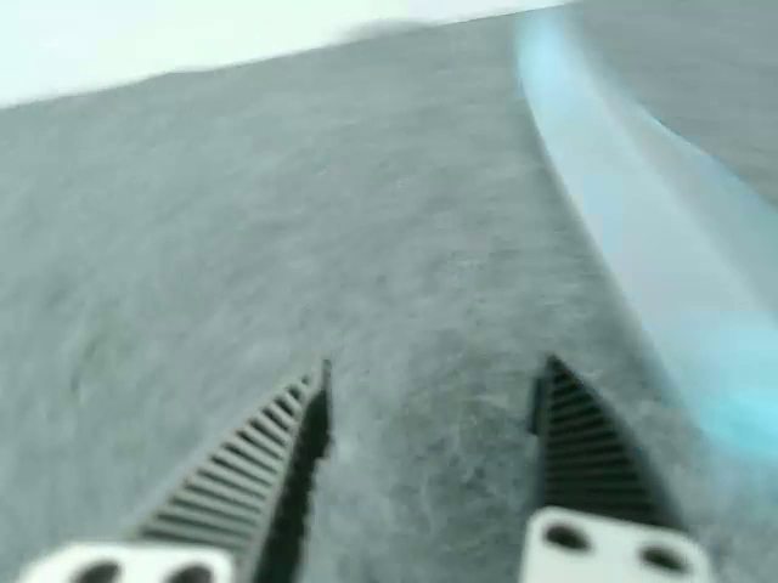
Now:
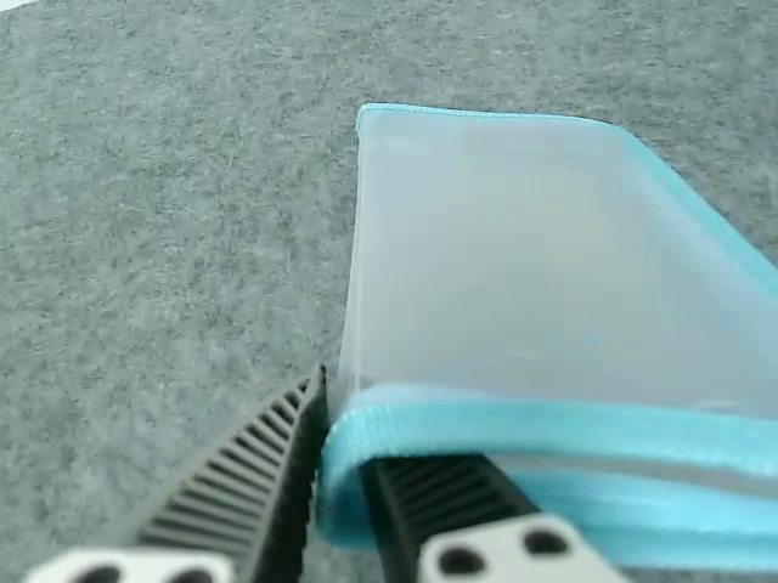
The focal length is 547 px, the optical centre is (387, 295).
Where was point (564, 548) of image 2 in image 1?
on the gripper
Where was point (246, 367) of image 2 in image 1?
hidden
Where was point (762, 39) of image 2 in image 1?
out of view
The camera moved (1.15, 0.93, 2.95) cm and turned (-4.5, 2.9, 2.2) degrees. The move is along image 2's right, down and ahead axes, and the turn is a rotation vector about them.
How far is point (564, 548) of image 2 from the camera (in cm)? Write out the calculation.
Same point in image 1: it moves with the camera, so can't triangulate
Depth by eye ≈ 7.3 cm
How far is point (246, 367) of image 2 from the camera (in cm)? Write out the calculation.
Same point in image 1: hidden, so can't triangulate
Depth by eye ≈ 19.9 cm
